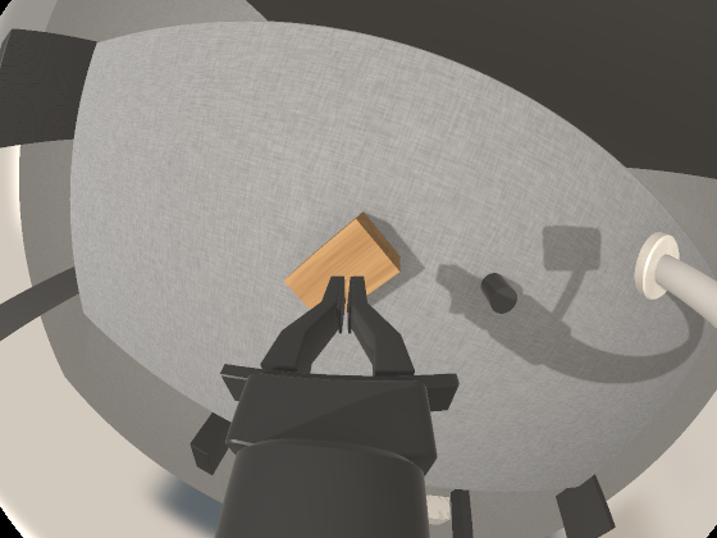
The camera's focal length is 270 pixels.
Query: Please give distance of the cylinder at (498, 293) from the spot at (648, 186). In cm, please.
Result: 128.3 centimetres
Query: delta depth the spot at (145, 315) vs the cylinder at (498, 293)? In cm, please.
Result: 14.5 centimetres
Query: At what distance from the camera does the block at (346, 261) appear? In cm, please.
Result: 23.1 centimetres
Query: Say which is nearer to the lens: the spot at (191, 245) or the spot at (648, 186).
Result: the spot at (191, 245)
